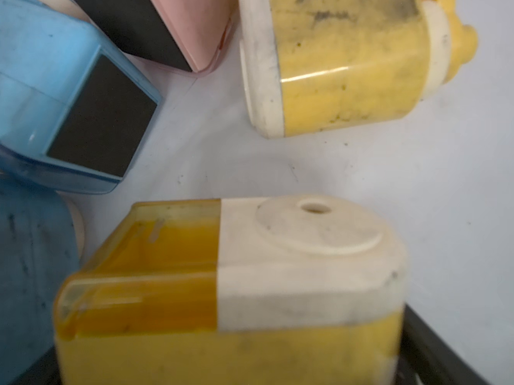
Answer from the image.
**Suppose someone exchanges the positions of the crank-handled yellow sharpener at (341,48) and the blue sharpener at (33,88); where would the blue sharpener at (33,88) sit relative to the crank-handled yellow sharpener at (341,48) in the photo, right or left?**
right

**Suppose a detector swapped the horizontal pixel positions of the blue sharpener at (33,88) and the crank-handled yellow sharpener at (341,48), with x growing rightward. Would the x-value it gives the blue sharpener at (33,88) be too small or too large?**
too large

